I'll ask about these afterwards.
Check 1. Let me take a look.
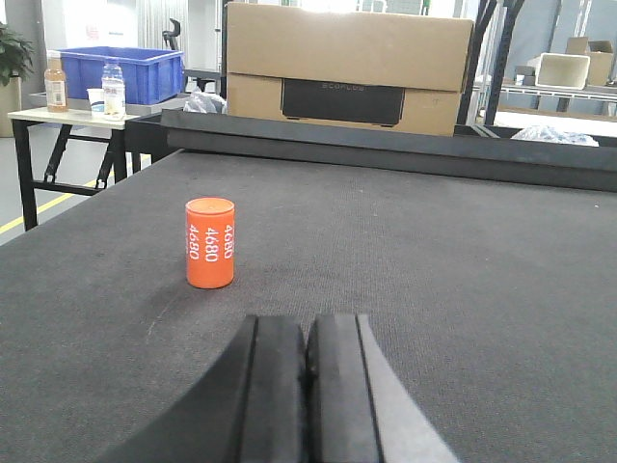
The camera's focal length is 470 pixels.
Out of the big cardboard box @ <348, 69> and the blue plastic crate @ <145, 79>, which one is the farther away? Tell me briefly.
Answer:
The blue plastic crate, by depth.
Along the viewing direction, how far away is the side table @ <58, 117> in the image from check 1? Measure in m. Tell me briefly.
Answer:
About 1.51 metres.
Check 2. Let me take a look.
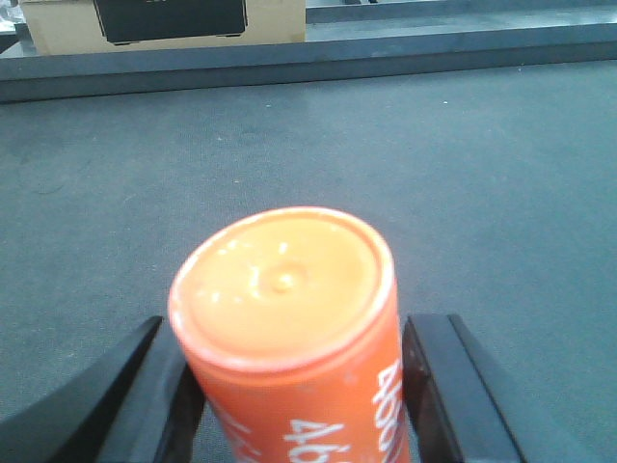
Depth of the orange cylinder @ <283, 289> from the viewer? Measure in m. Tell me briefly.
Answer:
Around 0.10 metres.
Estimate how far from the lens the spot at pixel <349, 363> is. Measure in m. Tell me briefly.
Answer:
Around 0.09 metres.
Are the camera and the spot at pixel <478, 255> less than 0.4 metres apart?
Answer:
nope
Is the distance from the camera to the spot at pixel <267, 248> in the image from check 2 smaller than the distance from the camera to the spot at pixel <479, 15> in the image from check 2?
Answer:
yep
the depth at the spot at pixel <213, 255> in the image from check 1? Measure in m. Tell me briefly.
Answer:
The depth is 0.46 metres.
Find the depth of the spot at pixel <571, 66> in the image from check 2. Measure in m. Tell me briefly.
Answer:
Roughly 0.96 metres.
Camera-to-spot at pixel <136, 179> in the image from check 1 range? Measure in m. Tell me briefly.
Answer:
Estimated at 0.82 metres.
